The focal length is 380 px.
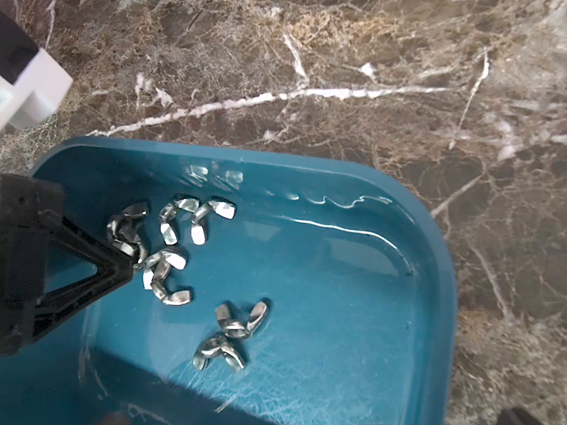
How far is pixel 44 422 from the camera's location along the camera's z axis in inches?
8.96

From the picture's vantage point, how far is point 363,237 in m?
0.207

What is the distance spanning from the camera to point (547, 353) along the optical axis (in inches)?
6.50

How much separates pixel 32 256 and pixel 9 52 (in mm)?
91

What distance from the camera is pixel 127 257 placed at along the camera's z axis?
0.225 metres

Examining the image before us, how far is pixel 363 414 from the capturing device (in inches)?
7.52

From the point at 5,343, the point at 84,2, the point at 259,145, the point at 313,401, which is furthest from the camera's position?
the point at 84,2

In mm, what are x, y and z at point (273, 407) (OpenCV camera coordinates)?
(-5, 102, 211)

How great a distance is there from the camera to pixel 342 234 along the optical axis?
0.695ft

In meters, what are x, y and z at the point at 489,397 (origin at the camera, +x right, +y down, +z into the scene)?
(0.098, 0.082, 0.172)

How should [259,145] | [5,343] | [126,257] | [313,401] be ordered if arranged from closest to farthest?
[5,343]
[313,401]
[126,257]
[259,145]

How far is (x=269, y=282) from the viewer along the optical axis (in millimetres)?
225

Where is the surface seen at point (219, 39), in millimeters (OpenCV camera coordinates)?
(-45, -117, 279)

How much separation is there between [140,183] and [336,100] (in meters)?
0.140

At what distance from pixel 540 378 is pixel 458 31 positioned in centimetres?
17.2

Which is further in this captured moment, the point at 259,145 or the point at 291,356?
the point at 259,145

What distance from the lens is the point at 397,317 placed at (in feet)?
0.630

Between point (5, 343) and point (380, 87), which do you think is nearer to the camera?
point (5, 343)

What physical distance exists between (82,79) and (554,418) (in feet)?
1.267

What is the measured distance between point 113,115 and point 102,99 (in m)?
0.021

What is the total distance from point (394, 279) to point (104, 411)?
204 millimetres

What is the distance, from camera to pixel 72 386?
0.836 feet

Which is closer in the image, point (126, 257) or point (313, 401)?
point (313, 401)
